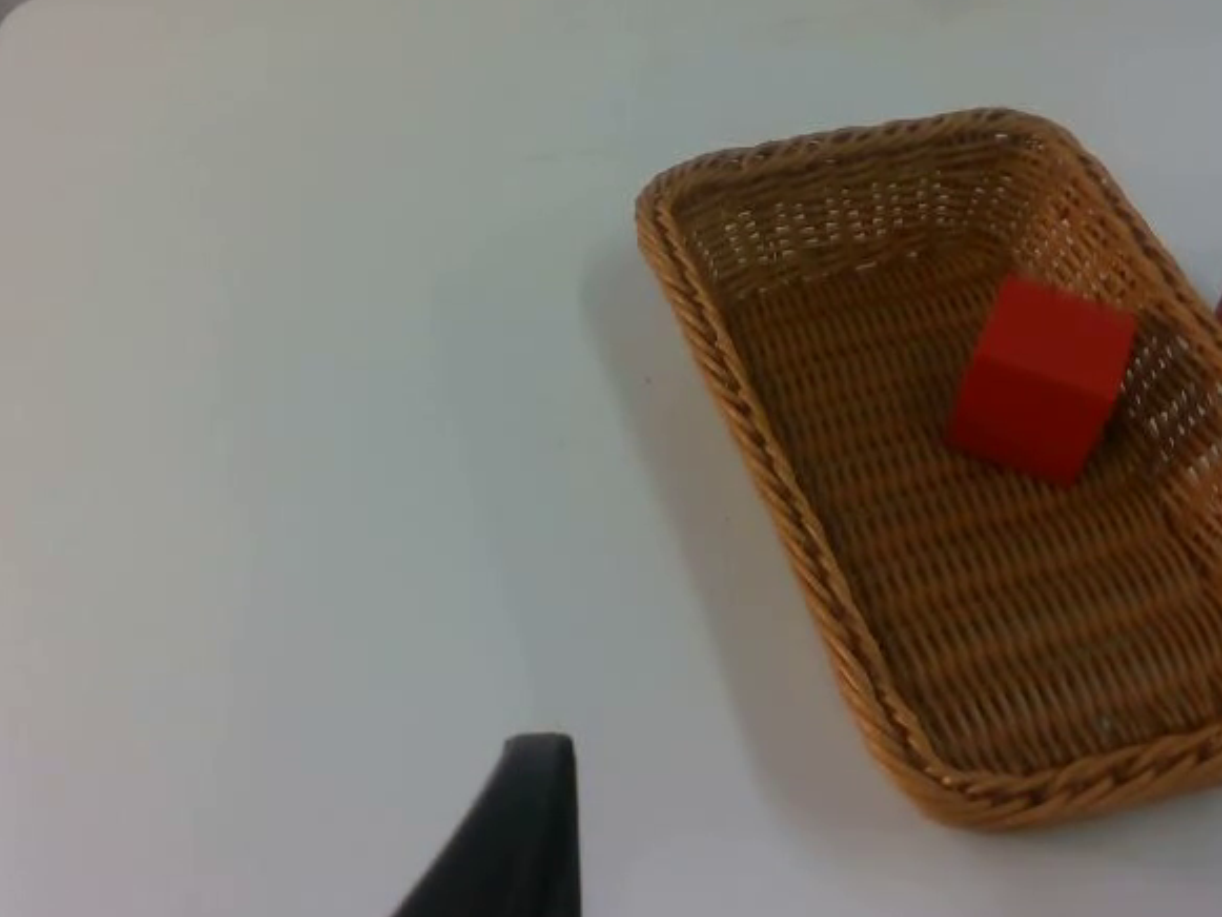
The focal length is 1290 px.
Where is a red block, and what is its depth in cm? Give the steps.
Location: (1040, 385)
Edges: (1014, 466), (1071, 295)
Size in the image = sqrt((1071 - 1014)^2 + (466 - 295)^2) = 180 px
Real size: about 6.6 cm
Depth = focal length * real size / size in the image = 1290 * 6.6 / 180 = 47.3 cm
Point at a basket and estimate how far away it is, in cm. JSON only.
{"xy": [1054, 653], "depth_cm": 44.1}
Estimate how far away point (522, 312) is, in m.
0.57
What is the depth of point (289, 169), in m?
0.63
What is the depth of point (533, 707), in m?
0.44
